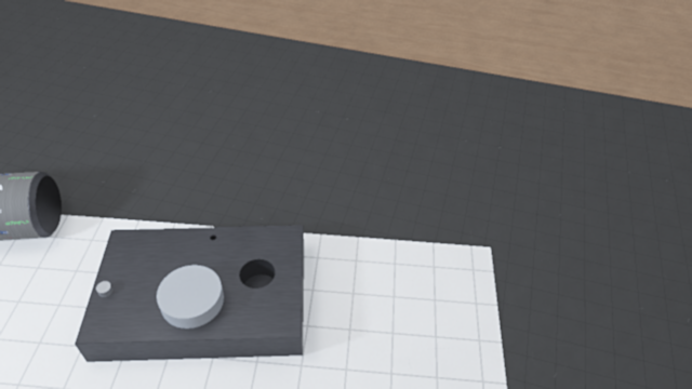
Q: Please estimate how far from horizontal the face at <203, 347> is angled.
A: 90°.
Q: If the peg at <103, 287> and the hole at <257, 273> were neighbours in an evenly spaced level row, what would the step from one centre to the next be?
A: 13.2 centimetres.
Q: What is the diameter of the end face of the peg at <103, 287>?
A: 1.2 centimetres.
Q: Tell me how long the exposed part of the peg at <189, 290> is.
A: 1.6 centimetres.
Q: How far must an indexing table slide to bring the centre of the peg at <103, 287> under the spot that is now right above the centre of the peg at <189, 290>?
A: 7.8 centimetres.
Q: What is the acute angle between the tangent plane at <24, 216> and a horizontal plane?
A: 62°.
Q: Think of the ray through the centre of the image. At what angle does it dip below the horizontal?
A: 47°.
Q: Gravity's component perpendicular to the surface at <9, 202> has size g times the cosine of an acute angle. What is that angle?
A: 37°.
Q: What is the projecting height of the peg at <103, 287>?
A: 0.7 centimetres.
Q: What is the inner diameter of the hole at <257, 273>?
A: 3.2 centimetres.
